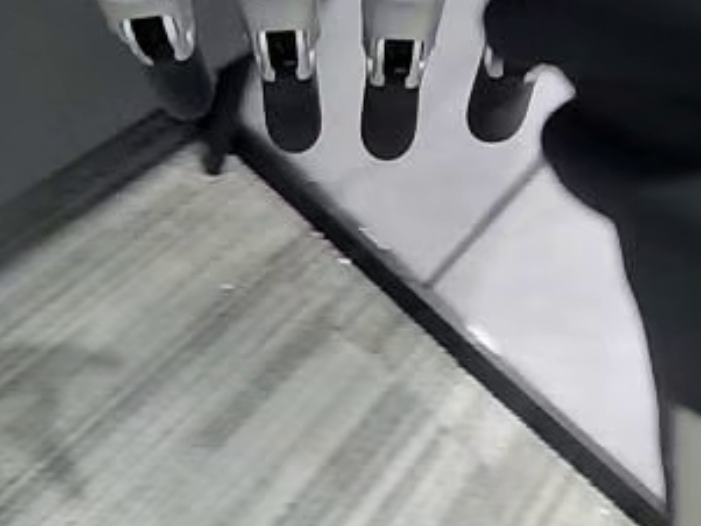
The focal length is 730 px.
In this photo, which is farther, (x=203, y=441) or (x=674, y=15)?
(x=203, y=441)

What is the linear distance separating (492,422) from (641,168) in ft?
2.28

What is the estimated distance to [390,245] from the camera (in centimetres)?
75.4

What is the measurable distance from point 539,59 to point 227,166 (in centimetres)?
71.1

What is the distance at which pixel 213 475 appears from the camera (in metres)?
0.62

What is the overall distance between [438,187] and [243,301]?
8.51 inches

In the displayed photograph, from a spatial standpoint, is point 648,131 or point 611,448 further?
point 611,448

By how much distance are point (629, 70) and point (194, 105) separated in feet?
0.42

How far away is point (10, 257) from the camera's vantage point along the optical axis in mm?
652

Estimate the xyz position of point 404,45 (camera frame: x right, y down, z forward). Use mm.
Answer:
(11, -47, 155)

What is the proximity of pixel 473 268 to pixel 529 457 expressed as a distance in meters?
0.20

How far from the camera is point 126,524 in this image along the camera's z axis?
23.10 inches

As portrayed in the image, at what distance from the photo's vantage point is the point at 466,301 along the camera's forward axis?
72.2cm

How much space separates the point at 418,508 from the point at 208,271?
0.969ft

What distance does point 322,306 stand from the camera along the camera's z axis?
72.5cm

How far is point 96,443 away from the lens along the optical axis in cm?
60.6

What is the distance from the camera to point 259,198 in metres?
0.76

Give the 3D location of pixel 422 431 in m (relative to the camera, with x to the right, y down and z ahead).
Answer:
(0.069, 0.162, 0.700)

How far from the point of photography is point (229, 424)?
0.65 meters

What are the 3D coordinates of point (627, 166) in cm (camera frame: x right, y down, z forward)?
(2.5, -0.9, 6.6)

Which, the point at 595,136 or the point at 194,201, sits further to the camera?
the point at 194,201
